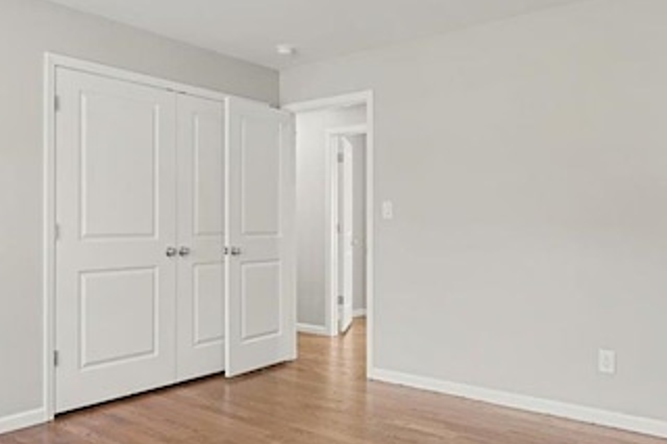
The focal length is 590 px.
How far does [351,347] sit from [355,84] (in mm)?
2524

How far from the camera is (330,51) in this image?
4567 mm

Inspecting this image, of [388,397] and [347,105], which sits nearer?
[388,397]

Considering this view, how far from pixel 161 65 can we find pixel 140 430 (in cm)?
240

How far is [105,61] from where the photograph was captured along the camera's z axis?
3.63m

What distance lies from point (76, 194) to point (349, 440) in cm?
213

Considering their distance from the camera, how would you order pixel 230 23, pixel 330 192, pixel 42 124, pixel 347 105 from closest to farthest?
pixel 42 124, pixel 230 23, pixel 347 105, pixel 330 192

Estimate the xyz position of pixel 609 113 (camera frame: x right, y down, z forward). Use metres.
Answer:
(1.57, -0.62, 3.61)

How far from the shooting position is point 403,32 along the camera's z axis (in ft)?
13.7

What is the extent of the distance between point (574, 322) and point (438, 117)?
1592 millimetres

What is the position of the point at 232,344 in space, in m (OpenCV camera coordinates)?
(-0.79, 0.95, 4.45)

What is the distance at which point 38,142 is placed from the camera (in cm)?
324

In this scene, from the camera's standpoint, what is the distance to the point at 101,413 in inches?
135

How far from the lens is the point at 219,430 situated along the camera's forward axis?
3.22 m

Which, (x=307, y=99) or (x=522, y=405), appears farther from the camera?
(x=307, y=99)

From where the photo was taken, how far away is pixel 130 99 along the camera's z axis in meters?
3.75

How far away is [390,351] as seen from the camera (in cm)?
440

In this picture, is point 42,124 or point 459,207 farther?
point 459,207

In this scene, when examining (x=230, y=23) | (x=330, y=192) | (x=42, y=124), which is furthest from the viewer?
(x=330, y=192)

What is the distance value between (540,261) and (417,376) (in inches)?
46.5

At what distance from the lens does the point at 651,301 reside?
3.46 m

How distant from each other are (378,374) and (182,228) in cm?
180

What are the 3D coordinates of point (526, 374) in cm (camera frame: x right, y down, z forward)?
(118, 96, 386)
